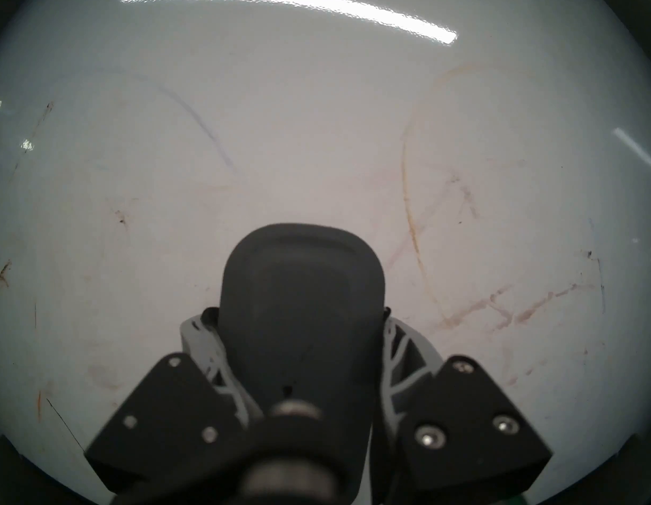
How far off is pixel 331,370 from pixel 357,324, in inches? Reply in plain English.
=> From pixel 357,324 to pixel 331,370 it is 0.9 in.
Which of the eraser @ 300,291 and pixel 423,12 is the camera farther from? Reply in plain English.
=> Comparing pixel 423,12 and the eraser @ 300,291, the more distant object is pixel 423,12.
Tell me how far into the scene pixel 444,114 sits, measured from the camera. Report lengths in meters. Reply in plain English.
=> The camera sees pixel 444,114 at a depth of 0.120 m.
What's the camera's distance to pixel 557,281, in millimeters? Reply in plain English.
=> The range from the camera to pixel 557,281 is 134 mm.
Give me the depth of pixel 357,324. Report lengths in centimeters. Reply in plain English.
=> The distance from the camera to pixel 357,324 is 9.9 cm.
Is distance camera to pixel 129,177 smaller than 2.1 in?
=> no
